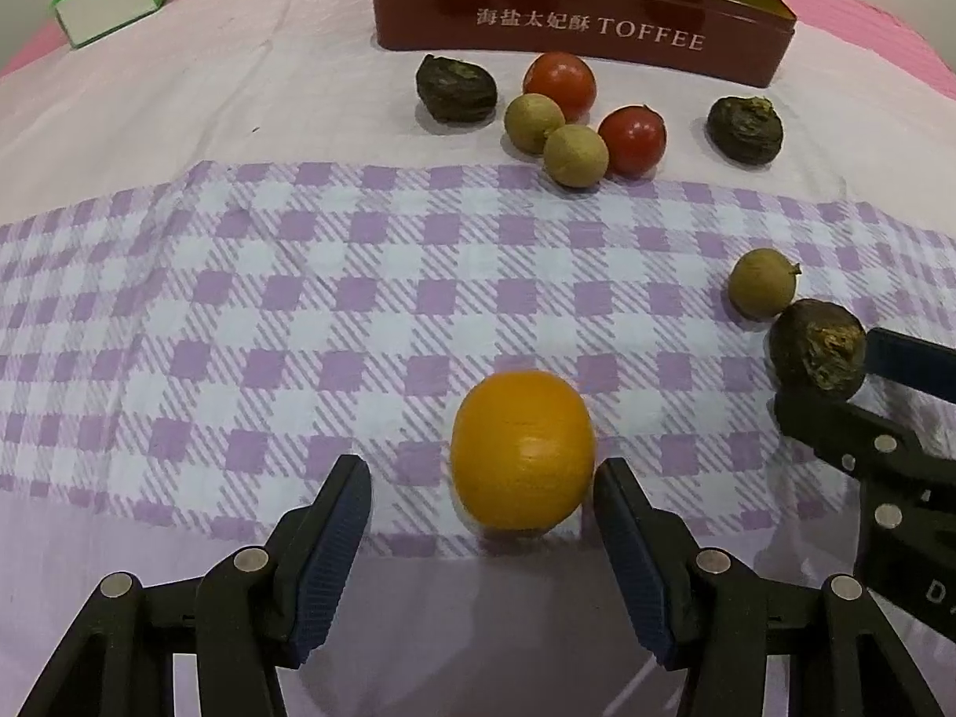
Estimate the orange's real width, not how big it looks in the image. Answer in centimeters. Round it.
3
What is the Euclidean distance between the orange @ column 523, row 448 and the toffee tin @ column 580, row 32 (centimeters)? Round it.
21
The orange — depth (centimeters)? Round it.
10
